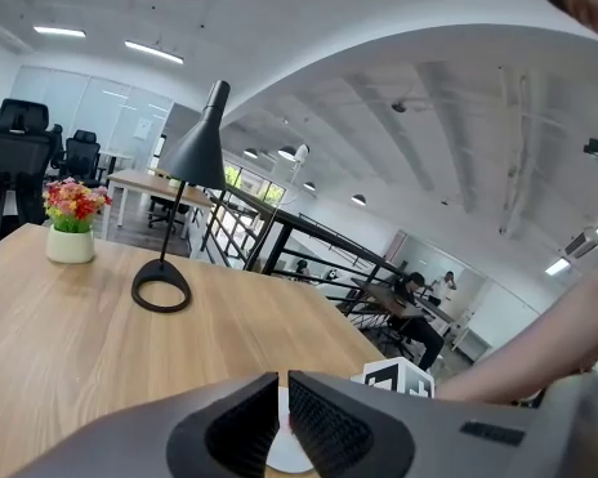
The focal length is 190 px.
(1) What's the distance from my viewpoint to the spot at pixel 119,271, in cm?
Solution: 36.6 cm
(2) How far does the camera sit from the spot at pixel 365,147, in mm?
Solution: 4620 mm
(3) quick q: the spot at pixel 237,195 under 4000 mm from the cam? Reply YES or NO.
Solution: YES
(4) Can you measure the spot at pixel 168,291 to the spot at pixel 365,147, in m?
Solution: 5.230 m
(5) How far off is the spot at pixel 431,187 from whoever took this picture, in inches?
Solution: 181.2 in
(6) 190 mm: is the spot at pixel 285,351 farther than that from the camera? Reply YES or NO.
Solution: YES
